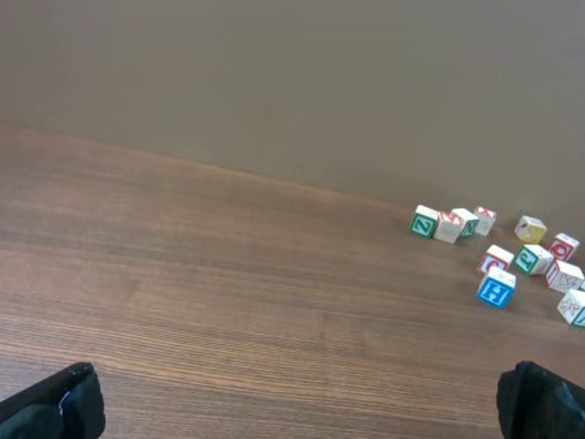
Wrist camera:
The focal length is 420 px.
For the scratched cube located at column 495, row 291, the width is 0.03 m.
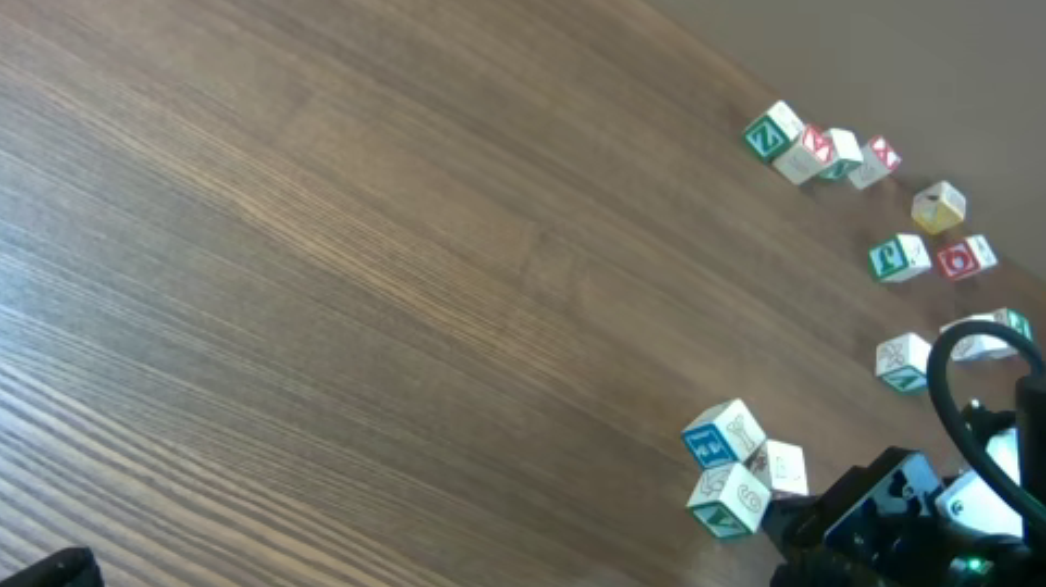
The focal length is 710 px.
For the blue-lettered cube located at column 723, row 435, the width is 0.04 m.
